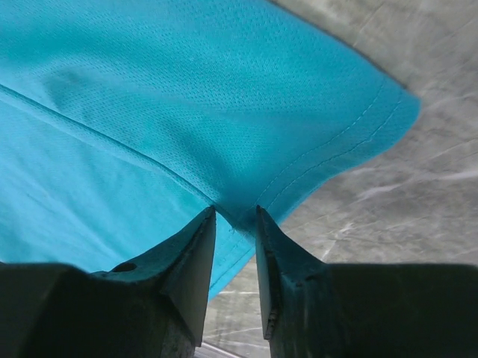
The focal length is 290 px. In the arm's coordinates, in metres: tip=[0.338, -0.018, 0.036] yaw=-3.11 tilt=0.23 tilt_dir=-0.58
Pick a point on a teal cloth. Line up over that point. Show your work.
Teal cloth: at (150, 112)
Going straight down, the gripper lands at: (240, 192)
Offset right in the picture ≈ -0.045 m
Offset up in the picture ≈ 0.042 m
Picture right, in the arm's axes = (cos(yaw), sin(yaw)) = (cos(-3.11), sin(-3.11)) = (-1.000, -0.032)
Picture up, in the arm's axes = (-sin(yaw), cos(yaw)) = (0.032, -1.000)
Move = offset right · picture right + offset up · picture up = -0.045 · (-1.000, -0.032) + 0.042 · (0.032, -1.000) = (0.046, -0.041) m
New position = tip + move = (0.338, -0.018) + (0.046, -0.041) = (0.384, -0.059) m
Distance to move = √(0.046² + (-0.041)²) = 0.062 m
Lined up to begin with (within 0.02 m)? 0.062 ≥ 0.02, so no
